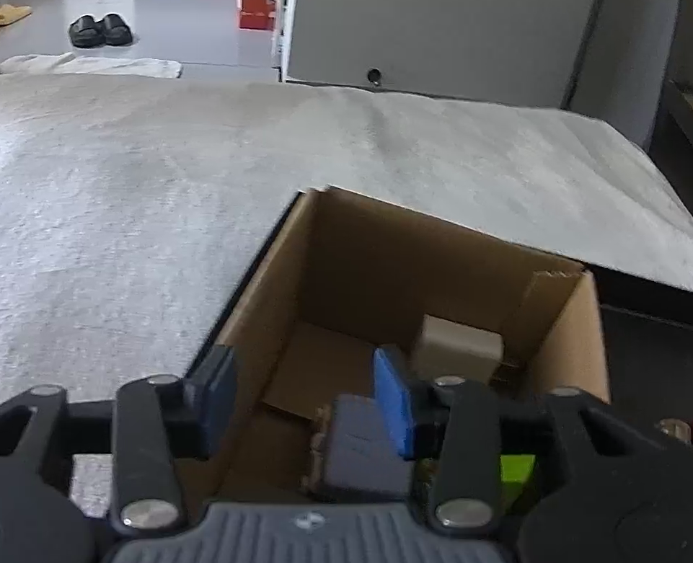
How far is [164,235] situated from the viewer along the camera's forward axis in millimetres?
362

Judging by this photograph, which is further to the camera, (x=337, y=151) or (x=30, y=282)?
(x=337, y=151)

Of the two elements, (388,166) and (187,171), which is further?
(388,166)

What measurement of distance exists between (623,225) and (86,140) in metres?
0.497

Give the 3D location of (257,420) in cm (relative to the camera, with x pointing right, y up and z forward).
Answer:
(-4.3, -6.9, 25.5)

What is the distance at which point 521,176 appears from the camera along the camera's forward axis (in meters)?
0.481

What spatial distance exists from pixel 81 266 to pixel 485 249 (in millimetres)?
251

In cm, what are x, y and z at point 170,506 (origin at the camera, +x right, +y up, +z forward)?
(-2.2, -3.0, 6.3)

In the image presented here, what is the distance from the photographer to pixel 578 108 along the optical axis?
146.6 centimetres

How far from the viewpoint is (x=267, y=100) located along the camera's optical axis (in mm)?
525

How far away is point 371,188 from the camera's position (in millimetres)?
443

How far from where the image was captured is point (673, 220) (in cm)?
45.9

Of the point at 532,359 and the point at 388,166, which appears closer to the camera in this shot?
the point at 532,359

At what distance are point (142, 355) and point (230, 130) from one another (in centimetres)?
26.9

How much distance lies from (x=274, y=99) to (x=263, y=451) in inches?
15.51

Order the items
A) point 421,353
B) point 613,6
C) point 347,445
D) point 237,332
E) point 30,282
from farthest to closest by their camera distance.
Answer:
point 613,6, point 30,282, point 421,353, point 347,445, point 237,332

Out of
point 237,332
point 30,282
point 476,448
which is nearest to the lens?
point 476,448

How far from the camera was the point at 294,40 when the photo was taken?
1.347 m

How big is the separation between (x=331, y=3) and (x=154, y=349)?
4.114ft

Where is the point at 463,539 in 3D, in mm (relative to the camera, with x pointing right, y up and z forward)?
(15, -33, 61)

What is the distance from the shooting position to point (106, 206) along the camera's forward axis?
0.374 meters

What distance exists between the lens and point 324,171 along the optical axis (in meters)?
0.452
